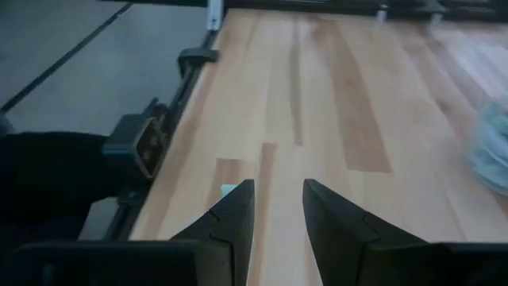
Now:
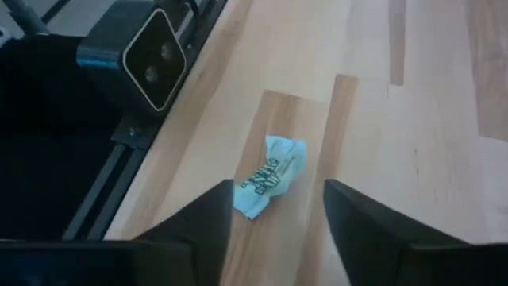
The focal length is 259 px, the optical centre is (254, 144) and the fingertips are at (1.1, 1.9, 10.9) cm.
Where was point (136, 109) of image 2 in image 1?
[134, 179]
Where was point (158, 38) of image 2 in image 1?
[149, 134]
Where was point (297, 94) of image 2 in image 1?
[238, 158]
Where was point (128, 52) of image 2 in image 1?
[137, 143]
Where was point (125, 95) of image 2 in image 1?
[130, 169]
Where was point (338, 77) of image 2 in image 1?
[263, 145]
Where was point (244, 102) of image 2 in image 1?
[205, 167]
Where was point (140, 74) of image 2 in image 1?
[141, 155]
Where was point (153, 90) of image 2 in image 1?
[148, 165]
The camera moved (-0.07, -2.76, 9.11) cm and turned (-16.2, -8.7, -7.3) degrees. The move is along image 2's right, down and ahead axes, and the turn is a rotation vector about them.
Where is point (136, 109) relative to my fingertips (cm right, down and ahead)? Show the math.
Match in image 1: (134, 179)
Lens distortion: small
Without the rotation = (134, 179) rotated by (16.2, 8.7, 7.3) degrees = (179, 93)
Parallax in x = 179 - 136 = 43 px
Pixels from centre = 179 - 254 = -75 px
Depth = (focal length * move right - pixels from centre * move ahead) / parallax = (259 * (-0.07) - (-75) * 9.11) / 43 = (-18.13 - (-683.25)) / 43 = 665.12 / 43 = 15.5 cm
Right of the camera = (x - centre x) * depth / focal length = (136 - 254) * 15.5 / 259 = -7.1 cm
Down from the camera = (y - centre y) * depth / focal length = (109 - 144) * 15.5 / 259 = -2.1 cm
From the fingertips = (right, down, depth) - fingertips = (-7.1, -2.1, 15.5) - (1.1, 1.9, 10.9) = (-8.2, -4.0, 4.6) cm
Between the fingers? no
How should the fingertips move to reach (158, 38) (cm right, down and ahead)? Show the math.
Match in image 1: (149, 134)
Lens distortion: small
Without the rotation = (149, 134) rotated by (16.2, 8.7, 7.3) degrees = (195, 49)
Parallax in x = 195 - 158 = 37 px
Pixels from centre = 195 - 254 = -59 px
Depth = (focal length * move right - pixels from centre * move ahead) / parallax = (259 * (-0.07) - (-59) * 9.11) / 37 = (-18.13 - (-537.49)) / 37 = 519.36 / 37 = 14.0 cm
Right of the camera = (x - centre x) * depth / focal length = (158 - 254) * 14.0 / 259 = -5.2 cm
Down from the camera = (y - centre y) * depth / focal length = (38 - 144) * 14.0 / 259 = -5.7 cm
From the fingertips = (right, down, depth) - fingertips = (-5.2, -5.7, 14.0) - (1.1, 1.9, 10.9) = (-6.3, -7.6, 3.1) cm
Between the fingers? no
